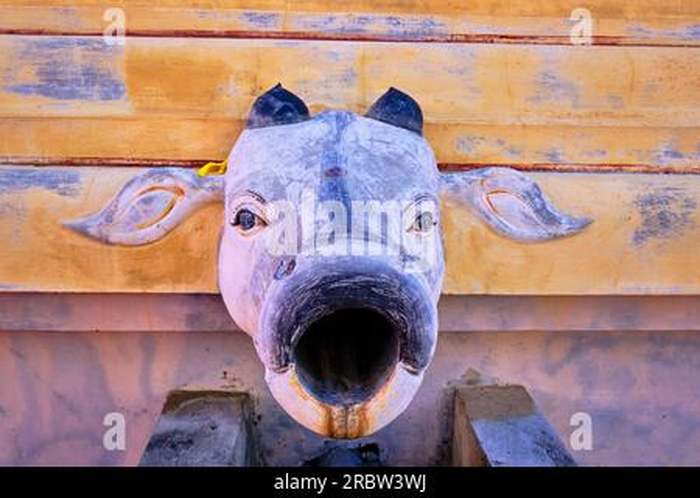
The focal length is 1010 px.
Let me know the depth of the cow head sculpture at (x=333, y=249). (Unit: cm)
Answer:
134.6 cm.
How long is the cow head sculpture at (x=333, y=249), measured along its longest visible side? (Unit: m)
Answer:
0.720 m.
